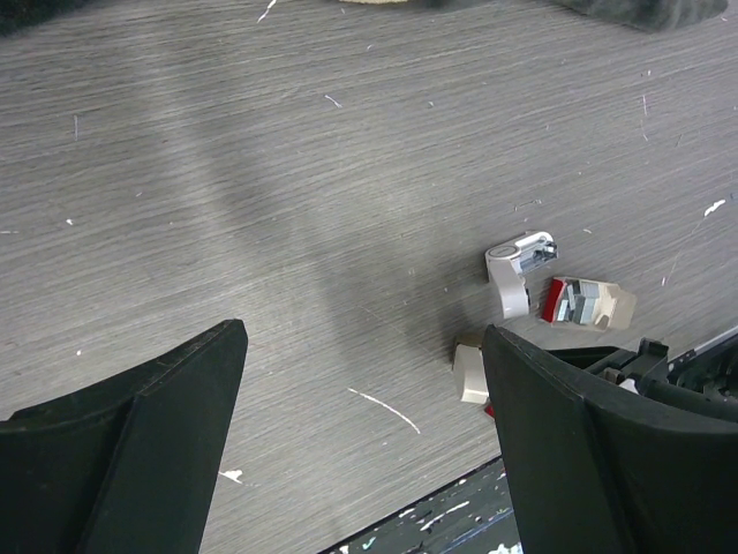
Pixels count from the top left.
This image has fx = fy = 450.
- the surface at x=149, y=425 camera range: 8.4 centimetres
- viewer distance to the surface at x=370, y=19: 27.1 centimetres
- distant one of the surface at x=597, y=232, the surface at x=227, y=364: the surface at x=597, y=232
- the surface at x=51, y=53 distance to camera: 21.6 centimetres
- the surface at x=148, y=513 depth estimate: 8.4 centimetres
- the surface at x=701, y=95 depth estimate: 40.1 centimetres
